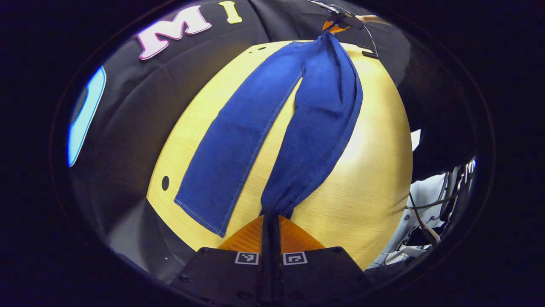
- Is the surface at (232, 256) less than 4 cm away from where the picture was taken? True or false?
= False
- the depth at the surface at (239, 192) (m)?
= 0.257
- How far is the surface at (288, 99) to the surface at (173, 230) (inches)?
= 21.1
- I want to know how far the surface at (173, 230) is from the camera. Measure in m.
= 0.266
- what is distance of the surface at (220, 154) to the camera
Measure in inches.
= 12.0
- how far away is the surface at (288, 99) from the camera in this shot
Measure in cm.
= 31.5
